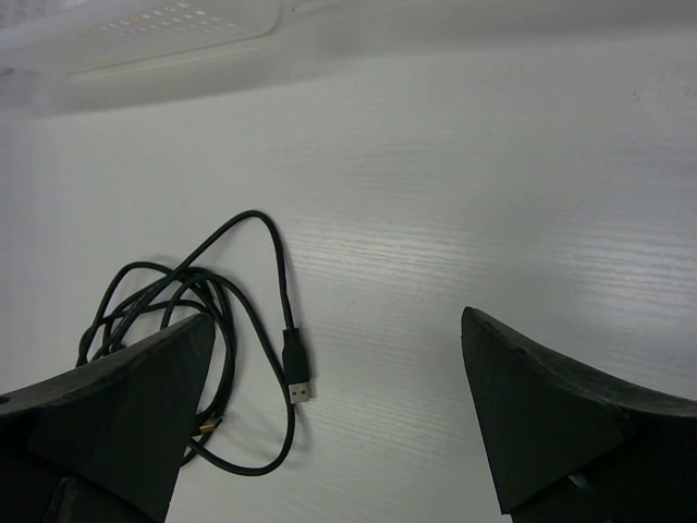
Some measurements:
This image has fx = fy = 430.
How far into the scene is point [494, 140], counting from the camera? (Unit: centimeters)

Roughly 24.0 cm from the viewpoint.

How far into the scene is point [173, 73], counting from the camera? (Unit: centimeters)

Roughly 35.7 cm from the viewpoint.

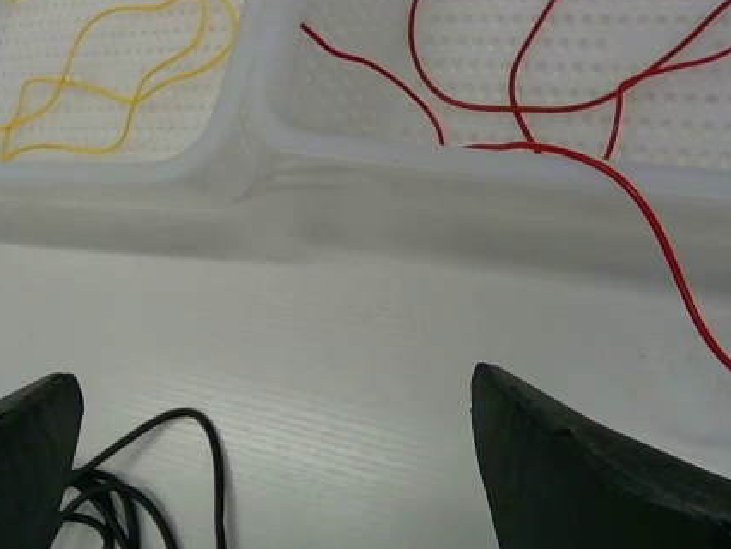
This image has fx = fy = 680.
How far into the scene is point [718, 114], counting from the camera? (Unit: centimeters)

Roughly 35.7 cm from the viewpoint.

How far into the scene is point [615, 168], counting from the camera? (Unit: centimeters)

Roughly 25.1 cm from the viewpoint.

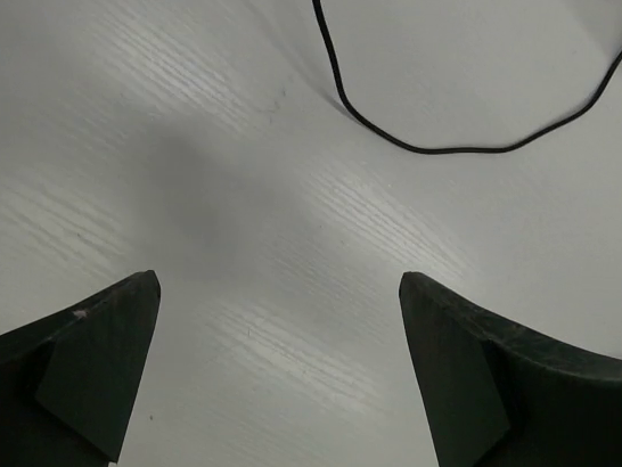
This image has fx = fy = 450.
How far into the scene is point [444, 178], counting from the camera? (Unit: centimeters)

Roughly 25.7 cm from the viewpoint.

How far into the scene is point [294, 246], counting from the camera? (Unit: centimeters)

Roughly 24.2 cm from the viewpoint.

